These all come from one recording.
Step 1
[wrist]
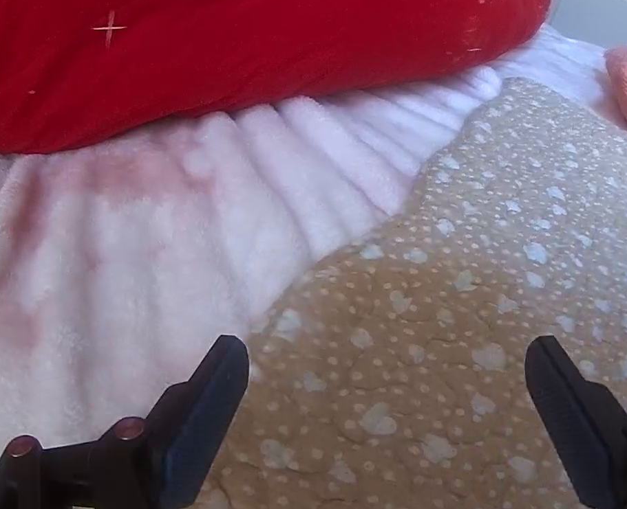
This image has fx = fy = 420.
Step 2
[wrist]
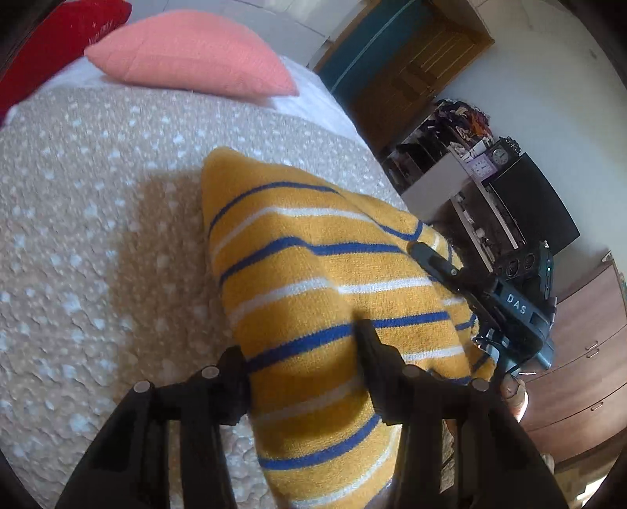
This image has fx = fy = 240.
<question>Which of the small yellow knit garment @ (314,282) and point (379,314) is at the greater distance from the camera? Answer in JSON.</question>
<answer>{"result": "point (379,314)"}</answer>
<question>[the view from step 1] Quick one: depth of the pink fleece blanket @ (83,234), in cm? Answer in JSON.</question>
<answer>{"result_cm": 21.0}</answer>
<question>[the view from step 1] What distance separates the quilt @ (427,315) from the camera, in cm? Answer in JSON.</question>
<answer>{"result_cm": 19.5}</answer>
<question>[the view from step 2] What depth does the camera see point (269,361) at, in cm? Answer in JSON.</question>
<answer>{"result_cm": 9.5}</answer>
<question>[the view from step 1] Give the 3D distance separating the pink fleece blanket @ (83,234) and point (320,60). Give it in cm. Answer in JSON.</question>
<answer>{"result_cm": 20.1}</answer>
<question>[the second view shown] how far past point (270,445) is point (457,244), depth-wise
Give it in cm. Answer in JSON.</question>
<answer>{"result_cm": 141.2}</answer>
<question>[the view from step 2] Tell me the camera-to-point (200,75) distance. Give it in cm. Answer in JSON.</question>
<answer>{"result_cm": 28.5}</answer>
